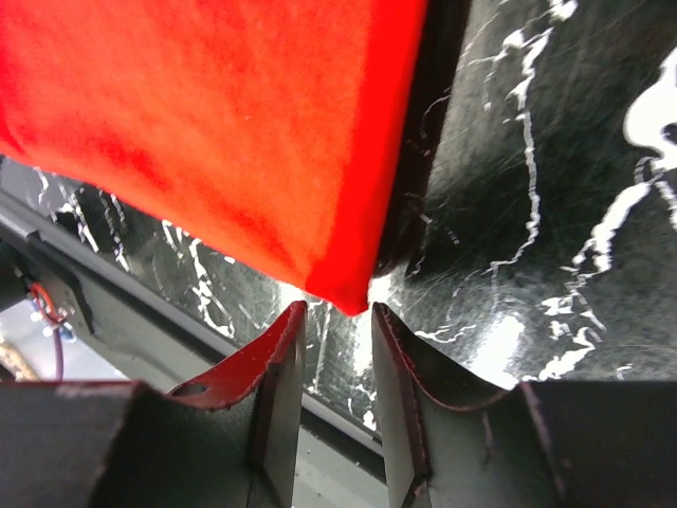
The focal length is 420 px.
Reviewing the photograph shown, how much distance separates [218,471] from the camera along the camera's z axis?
56 mm

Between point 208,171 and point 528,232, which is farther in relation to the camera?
point 208,171

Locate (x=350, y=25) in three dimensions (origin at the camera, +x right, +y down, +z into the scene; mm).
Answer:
(2, -61, 108)

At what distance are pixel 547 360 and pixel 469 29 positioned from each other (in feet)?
0.338

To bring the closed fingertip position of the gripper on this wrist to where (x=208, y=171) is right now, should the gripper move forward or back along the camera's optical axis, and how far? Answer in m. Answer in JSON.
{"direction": "forward", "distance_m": 0.021}

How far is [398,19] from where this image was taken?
0.103 metres

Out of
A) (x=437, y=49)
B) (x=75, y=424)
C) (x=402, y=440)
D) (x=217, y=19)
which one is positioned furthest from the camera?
(x=217, y=19)

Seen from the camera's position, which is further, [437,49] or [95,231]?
[95,231]

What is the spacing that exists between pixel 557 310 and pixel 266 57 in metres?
0.118

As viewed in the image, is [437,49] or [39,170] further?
[39,170]

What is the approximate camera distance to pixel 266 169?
152 millimetres

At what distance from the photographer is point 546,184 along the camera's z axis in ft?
0.356

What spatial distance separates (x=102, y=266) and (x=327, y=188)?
0.249 metres

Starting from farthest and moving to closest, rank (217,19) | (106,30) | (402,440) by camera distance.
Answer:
(106,30) → (217,19) → (402,440)

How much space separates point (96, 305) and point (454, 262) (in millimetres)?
324

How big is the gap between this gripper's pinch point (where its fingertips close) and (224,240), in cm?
6.6

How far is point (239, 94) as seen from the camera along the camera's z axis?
0.140m

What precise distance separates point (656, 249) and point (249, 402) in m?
0.103

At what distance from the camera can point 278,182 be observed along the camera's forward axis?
0.151 m

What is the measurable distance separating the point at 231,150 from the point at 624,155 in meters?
0.126

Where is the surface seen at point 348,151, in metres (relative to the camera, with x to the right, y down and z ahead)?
(0.002, -0.033, 0.127)

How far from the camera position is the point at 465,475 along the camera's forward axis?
5.0 cm

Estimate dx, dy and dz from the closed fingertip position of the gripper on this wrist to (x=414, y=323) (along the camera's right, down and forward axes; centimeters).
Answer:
(2.9, 0.6, 1.1)

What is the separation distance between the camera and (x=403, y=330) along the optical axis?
0.115 meters

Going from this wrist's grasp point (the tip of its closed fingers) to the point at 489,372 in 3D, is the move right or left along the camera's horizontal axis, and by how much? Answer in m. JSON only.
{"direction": "right", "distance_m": 0.056}

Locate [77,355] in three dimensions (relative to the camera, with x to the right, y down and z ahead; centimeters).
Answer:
(-29.6, 10.8, 45.8)

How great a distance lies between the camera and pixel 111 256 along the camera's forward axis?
0.935 ft
